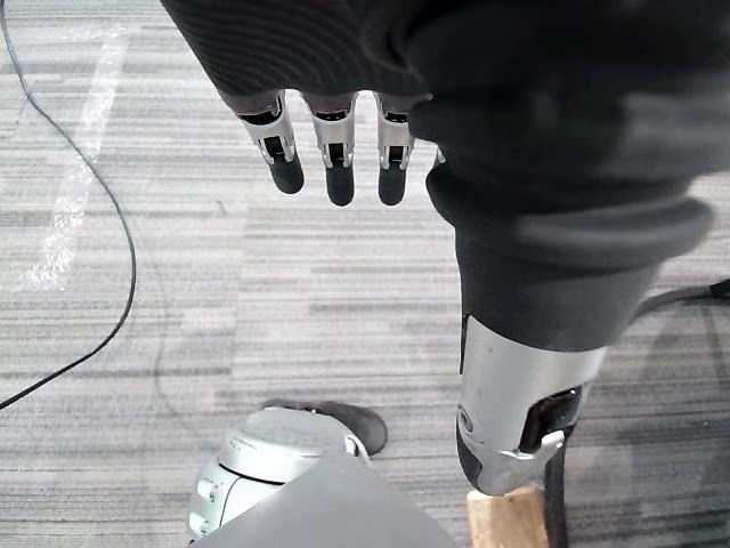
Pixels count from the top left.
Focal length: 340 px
In camera coordinates, the spot at (242, 298) has a depth of 56.8 centimetres.
In this photo, of the spot at (594, 210) and the spot at (76, 497), the more distant one is the spot at (76, 497).
Judging by eye, the spot at (235, 354) is 53.7 centimetres from the camera.
From the spot at (679, 333) to the spot at (76, 497) it is 94.5 centimetres.
